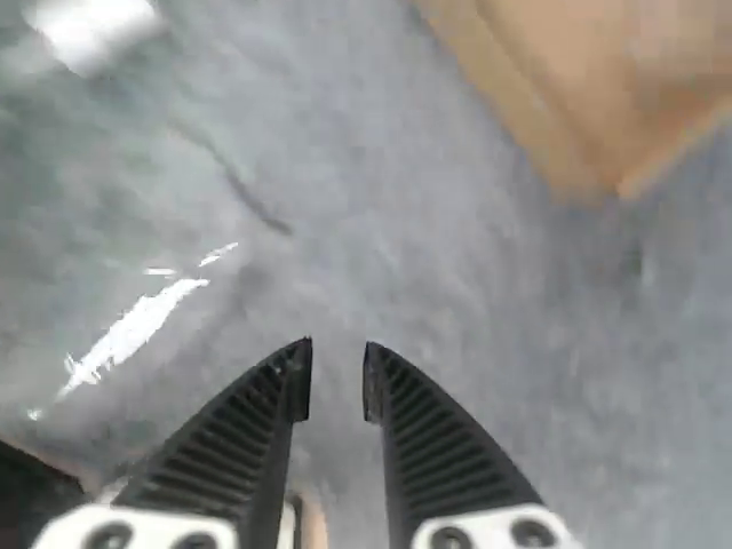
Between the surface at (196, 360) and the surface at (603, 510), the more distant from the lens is the surface at (603, 510).
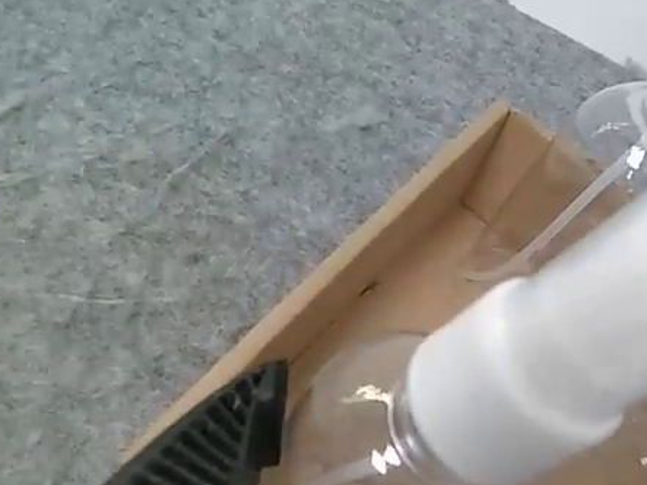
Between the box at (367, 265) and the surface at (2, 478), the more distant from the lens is the box at (367, 265).
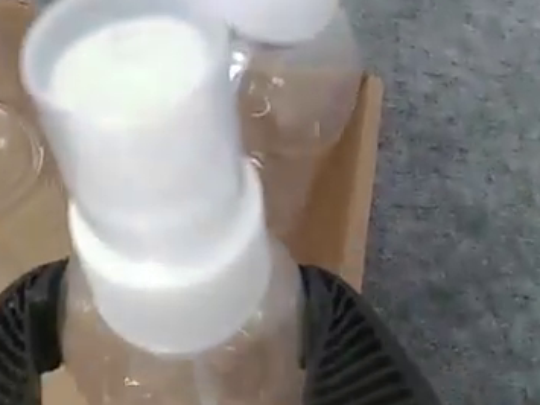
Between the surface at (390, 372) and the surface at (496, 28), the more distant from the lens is the surface at (496, 28).
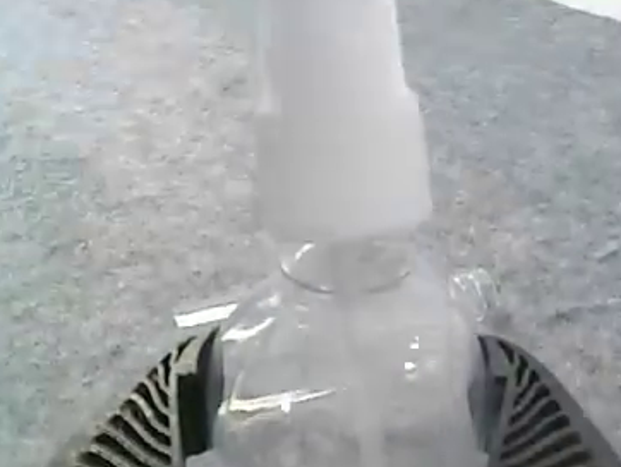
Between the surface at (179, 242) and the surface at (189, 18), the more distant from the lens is the surface at (189, 18).
